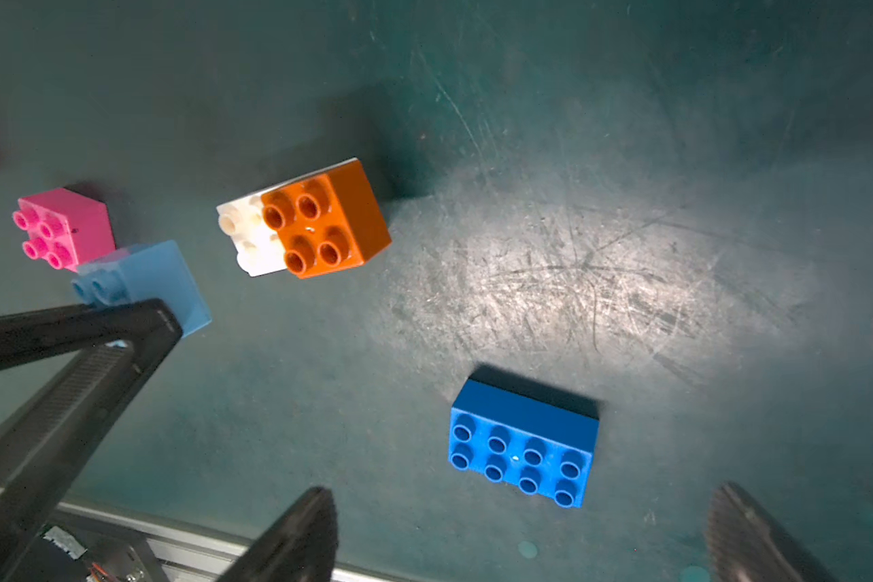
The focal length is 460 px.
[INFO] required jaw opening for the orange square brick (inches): 1.5
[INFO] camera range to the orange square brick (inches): 6.3
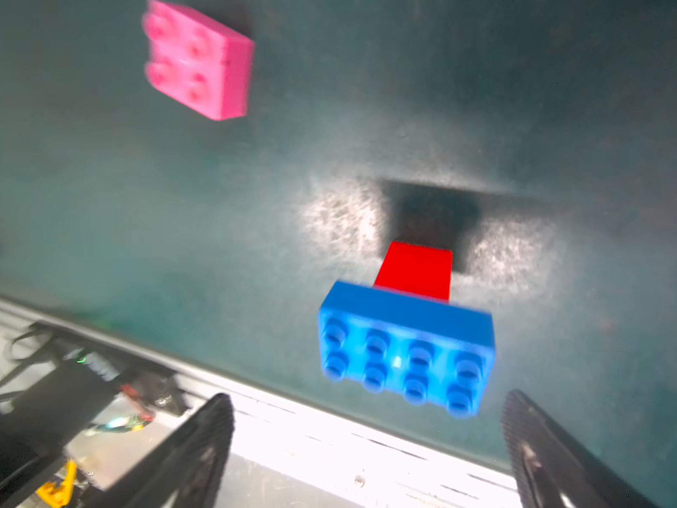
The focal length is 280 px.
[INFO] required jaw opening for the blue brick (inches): 1.5
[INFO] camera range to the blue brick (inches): 4.1
